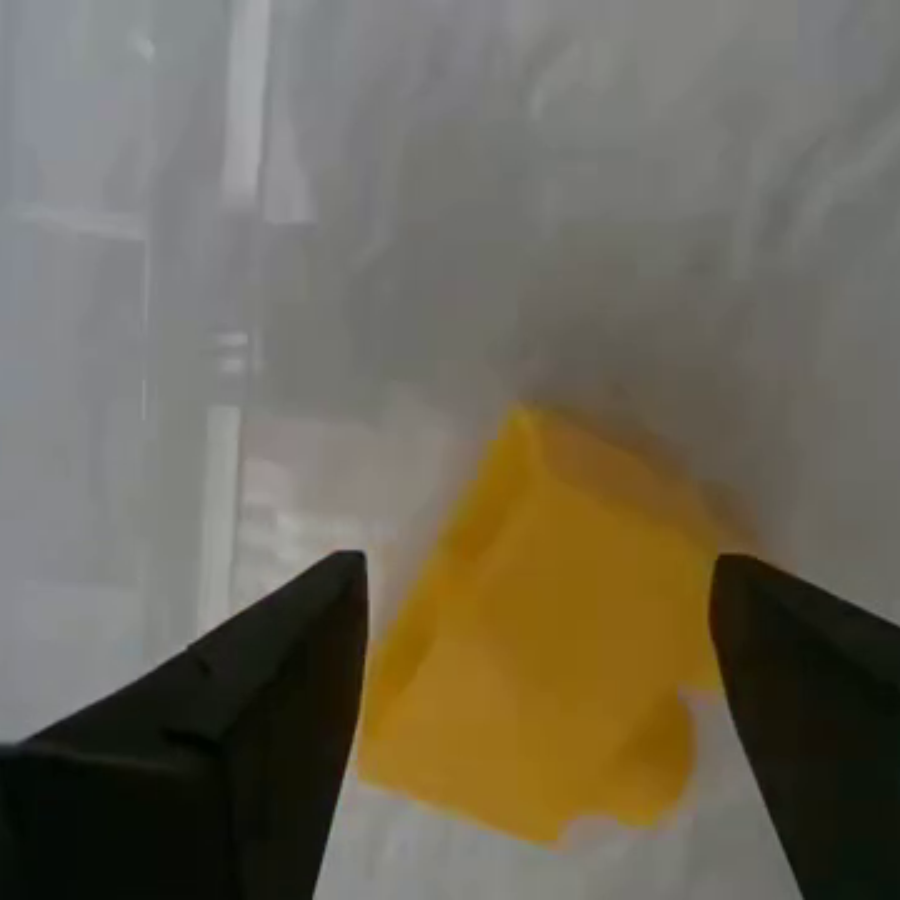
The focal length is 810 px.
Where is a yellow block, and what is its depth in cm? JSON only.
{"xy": [543, 623], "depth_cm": 12.2}
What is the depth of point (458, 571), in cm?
13.1
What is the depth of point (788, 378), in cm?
14.5
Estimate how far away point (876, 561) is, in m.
0.159
